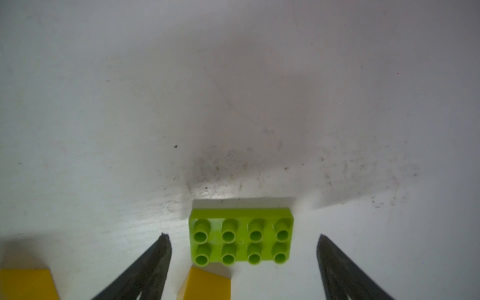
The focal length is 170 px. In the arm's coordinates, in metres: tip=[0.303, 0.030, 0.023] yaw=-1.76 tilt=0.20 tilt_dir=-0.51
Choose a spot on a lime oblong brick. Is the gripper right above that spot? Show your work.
Lime oblong brick: at (241, 236)
Going straight down, the gripper lands at: (240, 232)
Gap right in the picture: about 0.001 m
Gap up in the picture: about -0.003 m
Picture right, in the arm's axes = (cos(yaw), sin(yaw)) = (cos(-1.76), sin(-1.76)) = (-0.188, -0.982)
Picture up, in the arm's axes = (-sin(yaw), cos(yaw)) = (0.982, -0.188)
Move = gap right * picture right + gap up * picture up = 0.001 * (-0.188, -0.982) + (-0.003) * (0.982, -0.188) = (-0.003, 0.000) m
Goal = tip + move = (0.303, 0.030) + (-0.003, 0.000) = (0.300, 0.030) m
Length of the move = sqrt((-0.003)^2 + 0.000^2) = 0.003 m
Lined up (within 0.02 m)? 0.003 < 0.02, so yes
